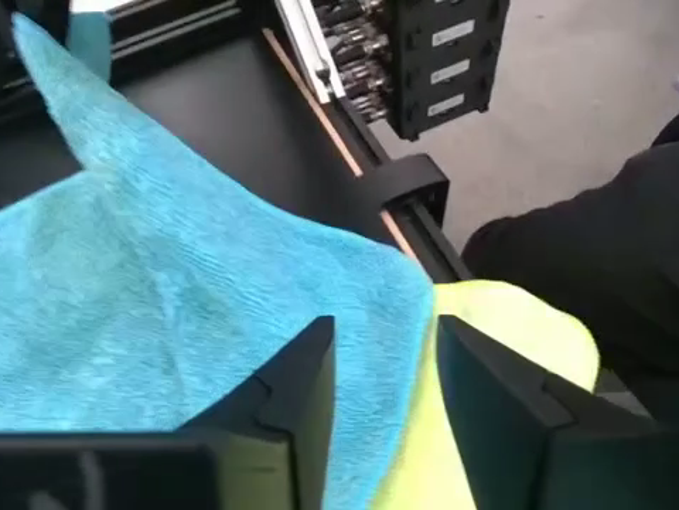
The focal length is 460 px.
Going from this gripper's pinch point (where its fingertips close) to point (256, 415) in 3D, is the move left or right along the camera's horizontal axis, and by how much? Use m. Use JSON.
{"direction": "left", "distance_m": 0.023}

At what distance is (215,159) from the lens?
30.0 centimetres

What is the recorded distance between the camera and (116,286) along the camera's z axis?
0.25 m

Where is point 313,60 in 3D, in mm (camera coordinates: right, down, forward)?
(-18, -134, 316)

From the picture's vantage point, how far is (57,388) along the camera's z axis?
0.22 meters

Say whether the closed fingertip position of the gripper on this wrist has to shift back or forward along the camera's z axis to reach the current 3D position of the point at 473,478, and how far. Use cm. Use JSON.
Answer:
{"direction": "back", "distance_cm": 2.5}

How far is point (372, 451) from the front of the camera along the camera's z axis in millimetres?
182

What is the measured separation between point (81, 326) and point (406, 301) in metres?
0.17

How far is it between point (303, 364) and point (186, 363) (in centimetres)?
15.5

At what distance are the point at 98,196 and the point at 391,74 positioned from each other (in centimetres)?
30.5

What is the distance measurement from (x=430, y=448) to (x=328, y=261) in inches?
3.85

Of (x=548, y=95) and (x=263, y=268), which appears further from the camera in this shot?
(x=548, y=95)

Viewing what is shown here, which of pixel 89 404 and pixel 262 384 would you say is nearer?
pixel 262 384

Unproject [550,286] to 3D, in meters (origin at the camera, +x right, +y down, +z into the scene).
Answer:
(0.259, 0.039, 0.554)

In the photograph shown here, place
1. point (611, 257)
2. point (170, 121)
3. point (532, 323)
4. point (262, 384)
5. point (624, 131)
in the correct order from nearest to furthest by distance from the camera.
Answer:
point (262, 384)
point (532, 323)
point (170, 121)
point (611, 257)
point (624, 131)

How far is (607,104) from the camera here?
54.16 inches

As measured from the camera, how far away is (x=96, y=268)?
0.26 metres

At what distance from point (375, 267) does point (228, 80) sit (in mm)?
207

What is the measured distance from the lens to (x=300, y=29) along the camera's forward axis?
1.026 ft

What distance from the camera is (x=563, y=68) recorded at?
148.1 centimetres

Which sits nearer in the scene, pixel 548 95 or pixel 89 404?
pixel 89 404

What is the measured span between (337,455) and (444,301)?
0.284 ft

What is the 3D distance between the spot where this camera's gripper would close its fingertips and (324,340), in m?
0.02

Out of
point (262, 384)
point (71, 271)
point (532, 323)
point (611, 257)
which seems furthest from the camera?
point (611, 257)

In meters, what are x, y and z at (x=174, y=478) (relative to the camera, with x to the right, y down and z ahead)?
(-0.013, 0.018, 0.036)

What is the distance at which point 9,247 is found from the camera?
27.7cm

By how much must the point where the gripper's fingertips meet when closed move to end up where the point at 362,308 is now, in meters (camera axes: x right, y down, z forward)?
(-0.001, 0.005, 0.106)
